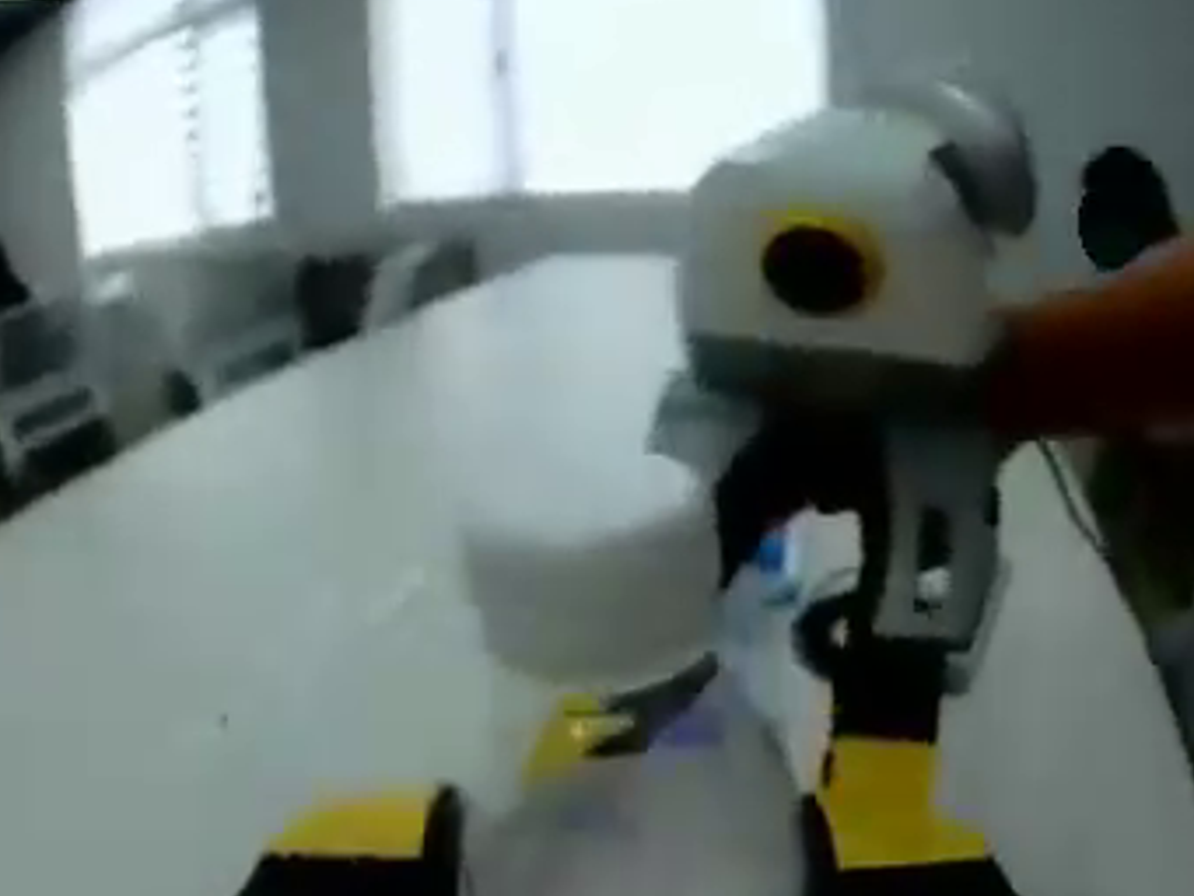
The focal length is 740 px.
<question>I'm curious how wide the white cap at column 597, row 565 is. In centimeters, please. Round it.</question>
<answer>3 cm, roughly.</answer>
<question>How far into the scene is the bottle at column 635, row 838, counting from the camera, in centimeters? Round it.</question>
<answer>Somewhere near 9 cm.</answer>
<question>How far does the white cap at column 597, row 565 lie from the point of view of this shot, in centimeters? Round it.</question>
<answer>It's roughly 8 cm from the lens.</answer>
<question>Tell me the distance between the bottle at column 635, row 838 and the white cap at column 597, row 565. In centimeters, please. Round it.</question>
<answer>~4 cm</answer>
